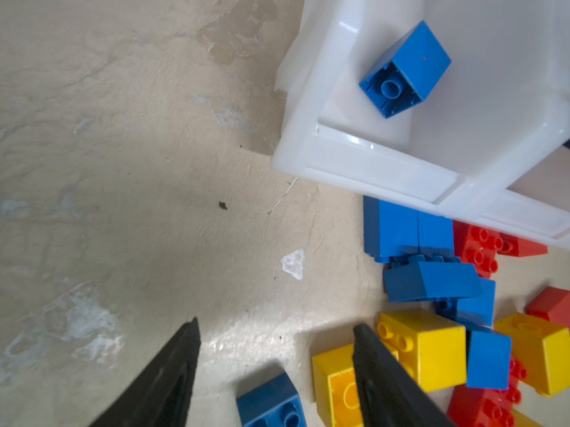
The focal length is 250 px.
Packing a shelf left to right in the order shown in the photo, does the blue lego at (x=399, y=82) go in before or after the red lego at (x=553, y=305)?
before
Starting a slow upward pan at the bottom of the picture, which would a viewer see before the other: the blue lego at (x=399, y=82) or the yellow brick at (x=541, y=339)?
the yellow brick
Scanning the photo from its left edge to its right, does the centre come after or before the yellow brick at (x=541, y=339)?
before
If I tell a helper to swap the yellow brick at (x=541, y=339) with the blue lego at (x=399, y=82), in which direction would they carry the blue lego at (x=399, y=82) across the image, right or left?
right
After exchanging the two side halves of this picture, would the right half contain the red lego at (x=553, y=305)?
no
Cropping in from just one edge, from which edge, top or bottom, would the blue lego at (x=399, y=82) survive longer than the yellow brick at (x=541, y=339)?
bottom
